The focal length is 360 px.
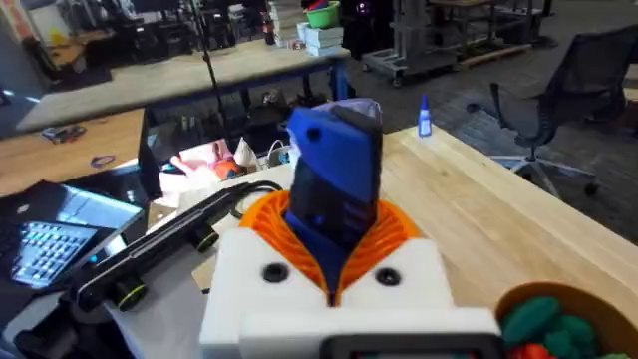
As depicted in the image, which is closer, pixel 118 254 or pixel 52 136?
pixel 118 254

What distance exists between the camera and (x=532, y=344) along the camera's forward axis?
402mm

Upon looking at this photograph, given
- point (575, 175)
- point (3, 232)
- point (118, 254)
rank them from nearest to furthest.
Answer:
1. point (118, 254)
2. point (3, 232)
3. point (575, 175)

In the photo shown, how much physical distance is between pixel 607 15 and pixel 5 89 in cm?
705.9

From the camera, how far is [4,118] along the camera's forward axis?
6.592 ft

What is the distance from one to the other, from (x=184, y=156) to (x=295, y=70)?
1235 millimetres

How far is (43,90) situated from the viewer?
2698mm

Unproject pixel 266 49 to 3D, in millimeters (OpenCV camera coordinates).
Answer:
(-404, -889, 2593)

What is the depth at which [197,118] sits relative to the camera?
9.948 ft

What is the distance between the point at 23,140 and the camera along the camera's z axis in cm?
161.2

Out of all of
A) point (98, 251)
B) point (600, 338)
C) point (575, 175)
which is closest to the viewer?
point (600, 338)

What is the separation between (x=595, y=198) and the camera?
2050mm

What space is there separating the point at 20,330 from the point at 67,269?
0.39m

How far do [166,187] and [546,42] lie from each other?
524.9cm

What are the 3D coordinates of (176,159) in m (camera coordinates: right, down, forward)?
(-0.457, -0.047, 1.138)

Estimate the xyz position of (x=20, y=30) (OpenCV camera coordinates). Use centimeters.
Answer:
(-225.6, -107.2, 271.3)

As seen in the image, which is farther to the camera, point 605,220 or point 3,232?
point 605,220

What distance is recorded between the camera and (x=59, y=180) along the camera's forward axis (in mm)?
1237

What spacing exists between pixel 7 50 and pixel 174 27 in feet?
4.06

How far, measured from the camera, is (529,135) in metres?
1.72

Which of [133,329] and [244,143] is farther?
[244,143]

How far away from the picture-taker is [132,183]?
131.7 cm

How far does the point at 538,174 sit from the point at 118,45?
3747 mm
